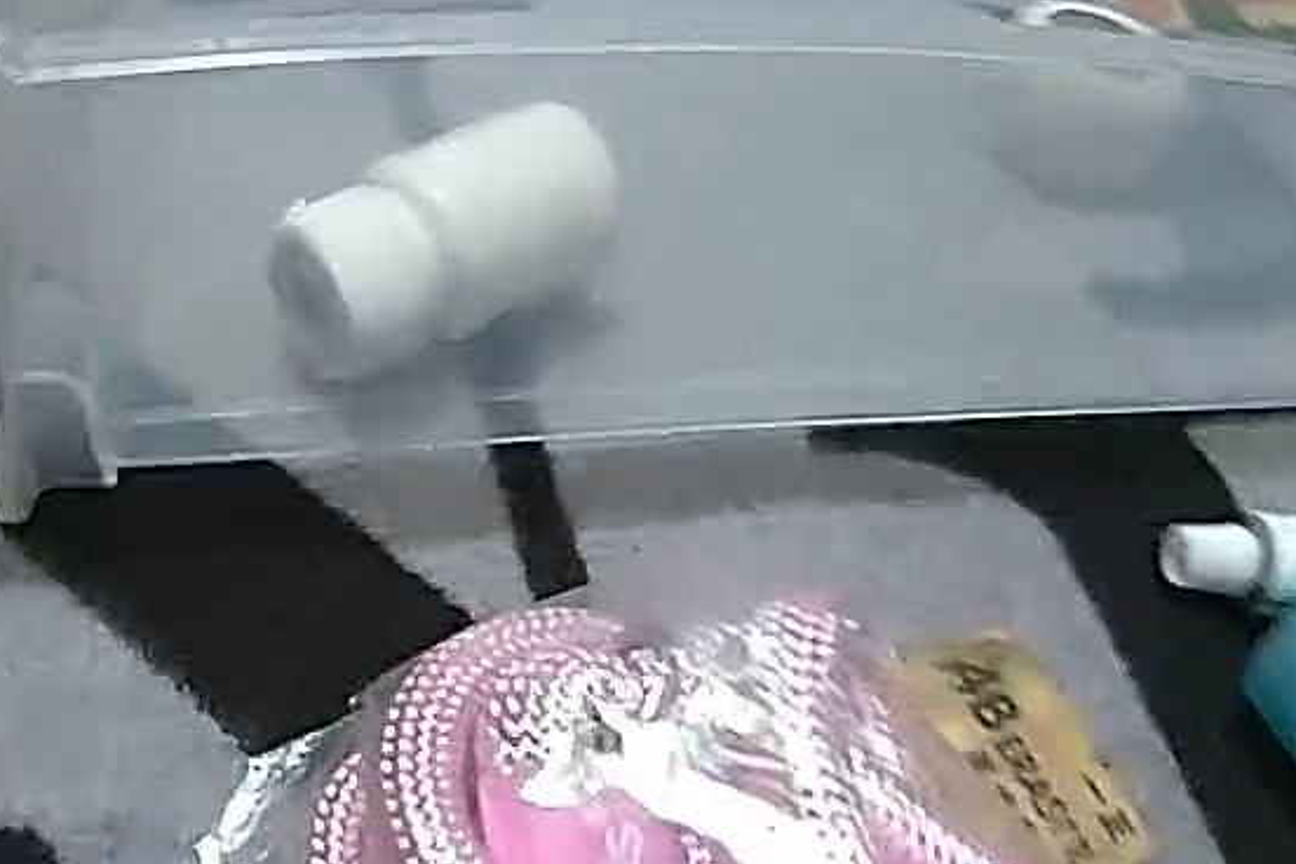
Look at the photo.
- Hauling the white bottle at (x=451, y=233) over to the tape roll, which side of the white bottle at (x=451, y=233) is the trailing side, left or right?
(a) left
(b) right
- a
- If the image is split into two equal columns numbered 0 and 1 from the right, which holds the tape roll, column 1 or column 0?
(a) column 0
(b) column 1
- a
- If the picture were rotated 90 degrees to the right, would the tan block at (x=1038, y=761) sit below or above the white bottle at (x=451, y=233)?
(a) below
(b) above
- a
